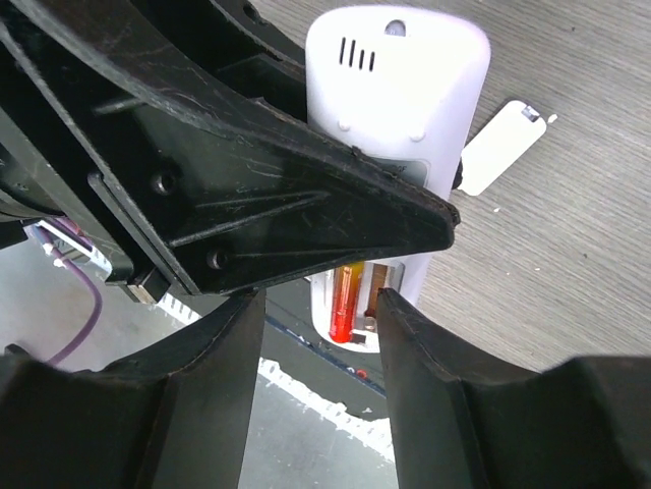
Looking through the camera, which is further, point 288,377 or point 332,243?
point 288,377

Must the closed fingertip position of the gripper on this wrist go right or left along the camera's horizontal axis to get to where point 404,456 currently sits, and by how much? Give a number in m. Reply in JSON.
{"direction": "right", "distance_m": 0.021}

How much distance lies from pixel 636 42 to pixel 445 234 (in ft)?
0.608

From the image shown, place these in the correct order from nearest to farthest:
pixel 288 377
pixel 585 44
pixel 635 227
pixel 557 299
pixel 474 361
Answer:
pixel 474 361 → pixel 585 44 → pixel 635 227 → pixel 557 299 → pixel 288 377

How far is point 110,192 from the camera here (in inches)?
4.01

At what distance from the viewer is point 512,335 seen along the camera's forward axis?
28.6 centimetres

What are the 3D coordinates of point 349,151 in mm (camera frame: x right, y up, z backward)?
(6, 23, -100)

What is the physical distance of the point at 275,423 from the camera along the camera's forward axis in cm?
41.7

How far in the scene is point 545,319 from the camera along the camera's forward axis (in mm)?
273

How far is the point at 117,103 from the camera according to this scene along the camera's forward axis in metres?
0.092

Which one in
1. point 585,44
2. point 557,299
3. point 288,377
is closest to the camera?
point 585,44

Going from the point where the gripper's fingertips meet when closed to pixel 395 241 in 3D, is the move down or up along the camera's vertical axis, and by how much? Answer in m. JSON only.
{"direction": "up", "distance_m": 0.019}

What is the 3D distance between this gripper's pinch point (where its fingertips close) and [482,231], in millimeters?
159

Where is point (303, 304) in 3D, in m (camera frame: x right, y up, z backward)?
(-0.020, -0.051, -0.342)

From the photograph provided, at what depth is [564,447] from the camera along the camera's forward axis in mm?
38

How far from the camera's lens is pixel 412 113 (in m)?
0.093

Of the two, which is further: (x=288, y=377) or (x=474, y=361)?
(x=288, y=377)

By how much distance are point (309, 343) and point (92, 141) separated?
0.291m

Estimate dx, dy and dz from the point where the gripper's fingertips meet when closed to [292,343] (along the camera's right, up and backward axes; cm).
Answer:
(-2.9, -7.2, -21.2)

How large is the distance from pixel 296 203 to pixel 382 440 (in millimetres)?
333

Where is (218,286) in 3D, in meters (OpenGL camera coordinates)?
(-0.034, -0.013, -0.125)

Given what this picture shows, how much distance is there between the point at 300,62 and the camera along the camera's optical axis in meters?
0.117

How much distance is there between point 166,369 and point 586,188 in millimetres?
250

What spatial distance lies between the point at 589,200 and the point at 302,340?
0.800ft

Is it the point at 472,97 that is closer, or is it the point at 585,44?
the point at 472,97

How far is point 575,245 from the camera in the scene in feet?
0.811

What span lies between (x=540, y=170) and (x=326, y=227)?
0.602 ft
